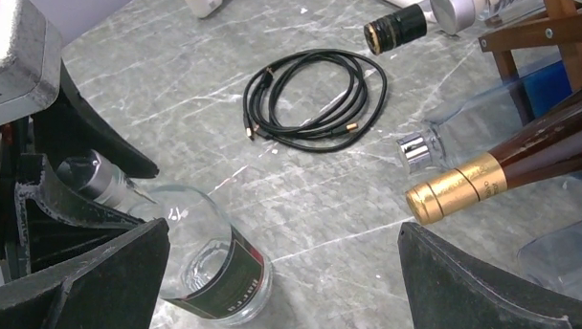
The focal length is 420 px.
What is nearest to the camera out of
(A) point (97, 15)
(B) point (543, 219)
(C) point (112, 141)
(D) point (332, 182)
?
(C) point (112, 141)

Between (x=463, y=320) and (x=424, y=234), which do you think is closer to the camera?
(x=463, y=320)

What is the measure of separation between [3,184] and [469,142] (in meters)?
0.332

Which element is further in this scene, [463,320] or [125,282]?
[125,282]

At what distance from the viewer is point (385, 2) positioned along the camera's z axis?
606 mm

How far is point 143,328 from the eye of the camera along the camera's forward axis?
12.5 centimetres

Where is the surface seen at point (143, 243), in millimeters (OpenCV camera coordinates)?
(-45, 24, 126)

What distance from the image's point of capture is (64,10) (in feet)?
2.581

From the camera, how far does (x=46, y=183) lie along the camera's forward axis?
0.629 feet

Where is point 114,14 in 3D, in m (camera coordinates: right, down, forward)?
(-0.339, -0.287, 0.808)

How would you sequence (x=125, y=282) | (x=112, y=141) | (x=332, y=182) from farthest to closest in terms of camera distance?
1. (x=332, y=182)
2. (x=112, y=141)
3. (x=125, y=282)

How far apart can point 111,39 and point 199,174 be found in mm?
391

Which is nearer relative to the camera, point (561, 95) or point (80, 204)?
point (80, 204)

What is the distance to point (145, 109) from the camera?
635 mm

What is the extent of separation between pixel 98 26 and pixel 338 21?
0.482 m

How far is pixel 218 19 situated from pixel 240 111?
0.714 feet

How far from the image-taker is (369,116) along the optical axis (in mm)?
509

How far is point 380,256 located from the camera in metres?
0.413

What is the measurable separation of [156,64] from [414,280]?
0.647m

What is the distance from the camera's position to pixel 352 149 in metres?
0.490

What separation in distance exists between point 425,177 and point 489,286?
0.375 metres

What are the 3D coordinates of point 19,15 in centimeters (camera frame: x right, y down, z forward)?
(-9.4, -5.1, 14.6)

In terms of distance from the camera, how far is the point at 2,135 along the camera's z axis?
188mm
